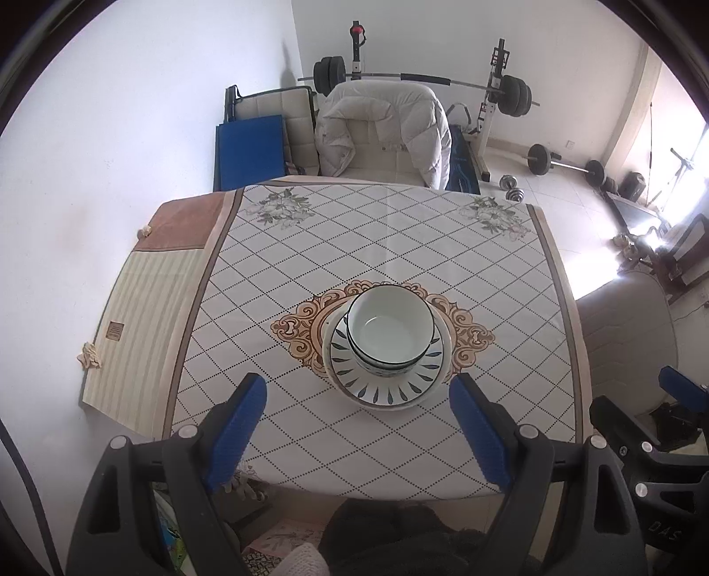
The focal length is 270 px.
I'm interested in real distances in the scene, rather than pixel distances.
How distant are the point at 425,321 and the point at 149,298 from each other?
66.1cm

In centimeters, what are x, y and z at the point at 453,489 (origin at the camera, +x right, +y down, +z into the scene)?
(15.9, 31.2, 35.0)

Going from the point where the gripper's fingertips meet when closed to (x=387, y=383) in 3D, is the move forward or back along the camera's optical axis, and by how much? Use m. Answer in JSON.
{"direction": "forward", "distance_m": 0.293}

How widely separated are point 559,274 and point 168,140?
1.29 m

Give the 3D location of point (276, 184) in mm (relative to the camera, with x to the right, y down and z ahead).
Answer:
(-232, -333, 707)

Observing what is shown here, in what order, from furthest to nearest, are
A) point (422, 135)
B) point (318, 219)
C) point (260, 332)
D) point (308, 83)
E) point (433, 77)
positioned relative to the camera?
point (308, 83) → point (433, 77) → point (422, 135) → point (318, 219) → point (260, 332)

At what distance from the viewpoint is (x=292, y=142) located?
1.12 metres

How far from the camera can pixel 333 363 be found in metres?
0.42

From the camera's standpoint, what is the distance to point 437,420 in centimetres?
41.1

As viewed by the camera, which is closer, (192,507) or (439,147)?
(192,507)

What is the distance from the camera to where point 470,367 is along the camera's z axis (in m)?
0.45

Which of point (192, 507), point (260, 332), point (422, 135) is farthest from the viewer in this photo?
point (422, 135)

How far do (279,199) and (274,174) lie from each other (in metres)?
0.51

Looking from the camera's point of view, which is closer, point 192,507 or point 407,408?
point 192,507

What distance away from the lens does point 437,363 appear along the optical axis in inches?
16.45

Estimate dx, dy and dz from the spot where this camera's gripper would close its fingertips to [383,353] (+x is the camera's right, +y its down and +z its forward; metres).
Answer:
(0.036, 0.035, 0.227)

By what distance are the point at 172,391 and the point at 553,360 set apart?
785 mm

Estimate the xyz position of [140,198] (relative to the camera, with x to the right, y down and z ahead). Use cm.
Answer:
(-70.9, -33.7, 63.3)

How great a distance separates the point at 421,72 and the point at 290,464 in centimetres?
241.7

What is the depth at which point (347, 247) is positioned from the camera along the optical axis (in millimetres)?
585

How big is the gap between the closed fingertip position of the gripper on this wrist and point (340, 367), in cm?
30.4

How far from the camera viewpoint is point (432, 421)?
1.349 feet

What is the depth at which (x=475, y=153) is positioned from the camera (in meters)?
1.85

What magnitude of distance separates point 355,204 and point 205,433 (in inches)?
25.36

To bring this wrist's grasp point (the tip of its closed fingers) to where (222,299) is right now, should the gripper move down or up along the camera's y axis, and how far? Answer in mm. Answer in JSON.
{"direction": "up", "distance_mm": 38}

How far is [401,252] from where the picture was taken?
57.2cm

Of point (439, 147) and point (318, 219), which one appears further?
point (439, 147)
